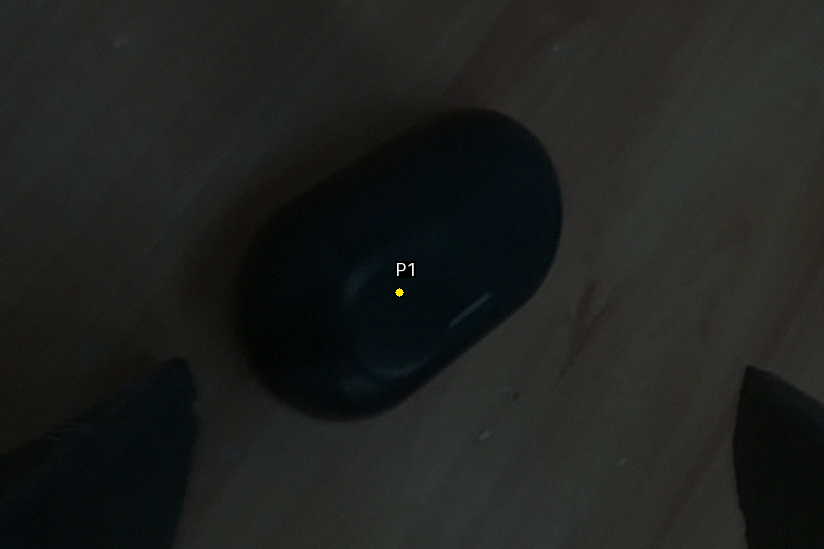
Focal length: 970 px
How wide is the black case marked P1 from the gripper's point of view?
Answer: Probably around 3.7 centimeters.
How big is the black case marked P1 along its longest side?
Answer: I'd say 6.3 centimeters.
